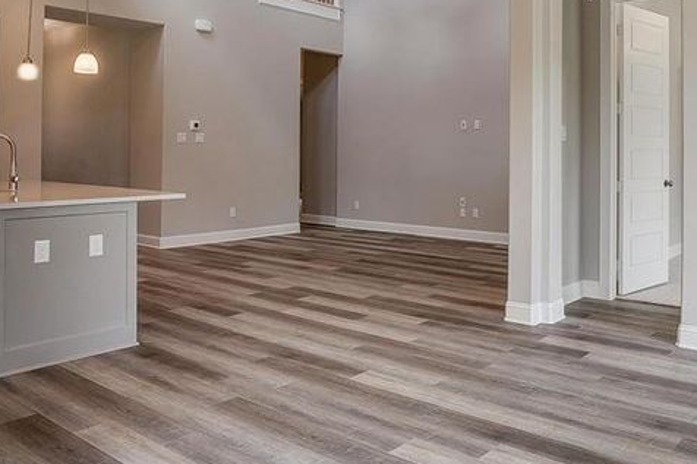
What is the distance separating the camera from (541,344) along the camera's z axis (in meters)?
4.06

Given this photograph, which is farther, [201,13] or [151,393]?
[201,13]

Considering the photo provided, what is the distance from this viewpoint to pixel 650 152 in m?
5.46

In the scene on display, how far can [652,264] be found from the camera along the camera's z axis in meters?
5.54

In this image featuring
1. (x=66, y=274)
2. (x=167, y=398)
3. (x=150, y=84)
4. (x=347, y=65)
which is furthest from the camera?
(x=347, y=65)

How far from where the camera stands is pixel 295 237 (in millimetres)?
8809

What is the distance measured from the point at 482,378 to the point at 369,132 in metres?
6.20

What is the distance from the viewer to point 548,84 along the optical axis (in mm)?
4486

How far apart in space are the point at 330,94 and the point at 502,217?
11.3 feet

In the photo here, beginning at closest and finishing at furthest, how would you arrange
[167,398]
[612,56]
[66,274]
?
[167,398]
[66,274]
[612,56]

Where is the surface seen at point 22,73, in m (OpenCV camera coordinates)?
(-2.78, -1.38, 6.03)

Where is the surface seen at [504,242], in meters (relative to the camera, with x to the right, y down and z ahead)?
(1.87, 0.11, 7.95)

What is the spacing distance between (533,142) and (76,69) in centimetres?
401

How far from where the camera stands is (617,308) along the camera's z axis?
4903 millimetres

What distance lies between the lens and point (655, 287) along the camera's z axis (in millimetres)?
5577

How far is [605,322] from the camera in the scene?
14.8ft

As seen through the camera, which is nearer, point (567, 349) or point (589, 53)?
point (567, 349)

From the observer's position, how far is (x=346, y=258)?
23.6ft

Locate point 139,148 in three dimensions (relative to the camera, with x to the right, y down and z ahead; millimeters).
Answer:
(-2389, -996, 8094)

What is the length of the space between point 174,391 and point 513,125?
267cm

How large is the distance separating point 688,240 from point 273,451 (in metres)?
2.65

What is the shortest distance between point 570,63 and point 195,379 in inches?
132

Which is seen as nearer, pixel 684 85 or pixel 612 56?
pixel 684 85
